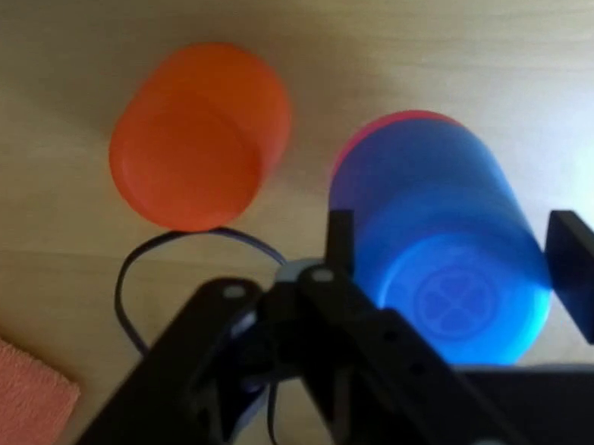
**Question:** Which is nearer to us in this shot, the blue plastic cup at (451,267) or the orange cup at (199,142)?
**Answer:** the blue plastic cup

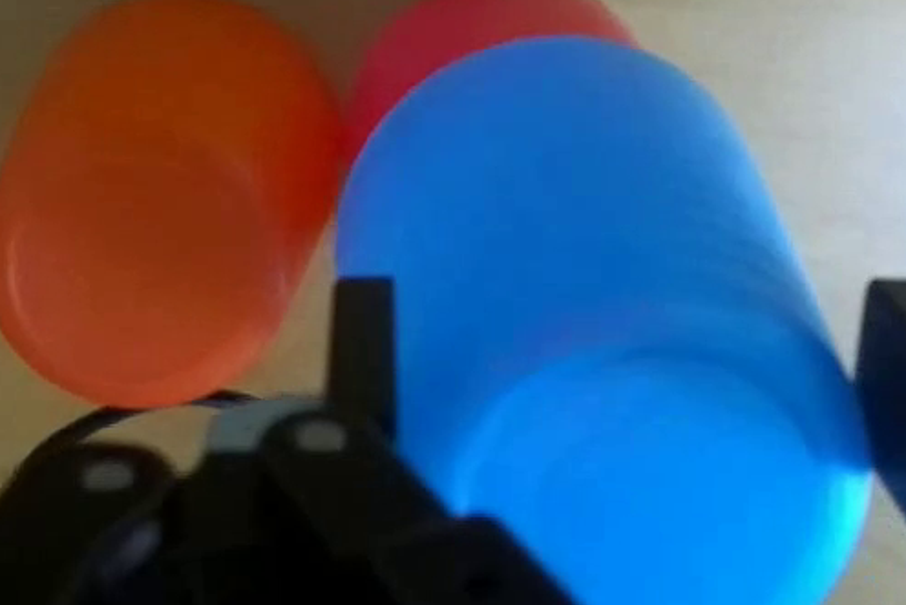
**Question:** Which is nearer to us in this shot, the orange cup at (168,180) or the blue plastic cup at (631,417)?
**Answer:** the blue plastic cup

